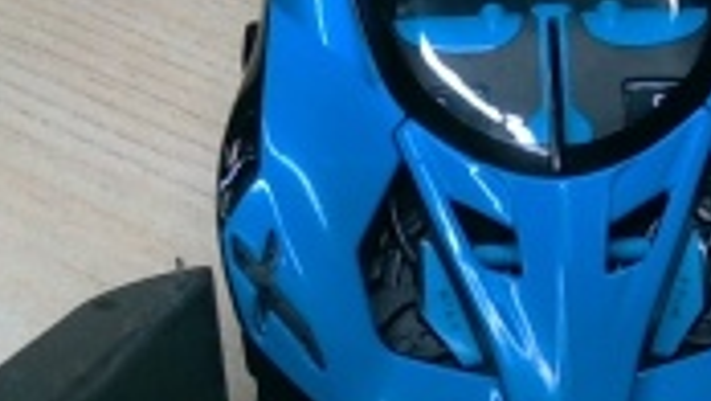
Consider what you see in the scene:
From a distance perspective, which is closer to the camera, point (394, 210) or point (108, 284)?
point (394, 210)

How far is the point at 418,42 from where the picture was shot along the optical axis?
8.6 cm

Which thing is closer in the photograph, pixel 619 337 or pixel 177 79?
pixel 619 337

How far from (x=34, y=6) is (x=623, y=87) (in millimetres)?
93

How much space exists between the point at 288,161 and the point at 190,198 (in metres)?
0.035

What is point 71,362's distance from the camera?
0.230 feet

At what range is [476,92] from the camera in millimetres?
86

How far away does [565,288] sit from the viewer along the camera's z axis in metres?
0.081

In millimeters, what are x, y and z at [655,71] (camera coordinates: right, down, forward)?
(31, -13, 87)

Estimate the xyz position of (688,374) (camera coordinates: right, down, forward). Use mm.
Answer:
(30, 16, 77)

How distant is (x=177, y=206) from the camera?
0.121 m

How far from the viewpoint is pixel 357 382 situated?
8.3 cm

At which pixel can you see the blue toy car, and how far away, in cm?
(561, 137), 8.7 cm

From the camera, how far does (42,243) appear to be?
122 millimetres

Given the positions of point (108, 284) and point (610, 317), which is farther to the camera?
point (108, 284)

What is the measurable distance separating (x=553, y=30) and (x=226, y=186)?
35mm

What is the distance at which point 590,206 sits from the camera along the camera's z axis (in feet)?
0.272

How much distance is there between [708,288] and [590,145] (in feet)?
0.060
